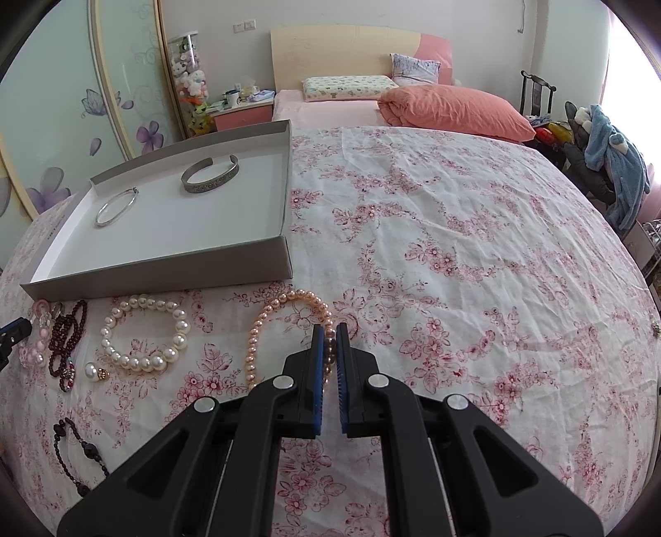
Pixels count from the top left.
In this photo, does the point at (432, 152) lie less than 40 centimetres from the point the shot was taken from? Yes
Please determine how far apart the point at (426, 140) and the point at (348, 124) are. (Unit: cm) 97.0
Which one's further back, the point at (348, 124) or the point at (184, 425)? point at (348, 124)
How far does the camera sit from the point at (426, 140) in cm? 29.3
What's the z-distance of the point at (534, 249) from the camera in cm? 16.5
